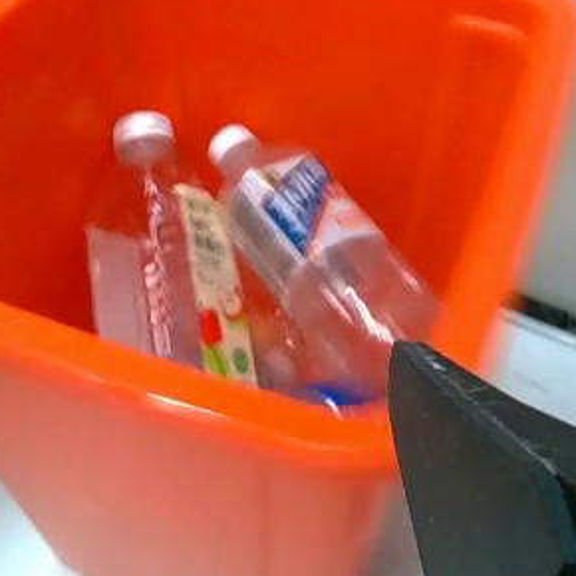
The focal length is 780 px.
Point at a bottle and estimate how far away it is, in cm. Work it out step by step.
Position in the image: (318, 253)
Edge pixels: (268, 288), (362, 211)
Size in the image = sqrt((362 - 268)**2 + (288 - 211)**2) = 122 px
Actual size ~ 7.0 cm
Depth = focal length * actual size / size in the image = 780 * 7.0 / 122 = 44.8 cm
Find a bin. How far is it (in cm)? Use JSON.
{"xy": [213, 501], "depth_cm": 30.6}
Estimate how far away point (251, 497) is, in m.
0.289
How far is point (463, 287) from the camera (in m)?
0.261
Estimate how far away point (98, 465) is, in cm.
33.2
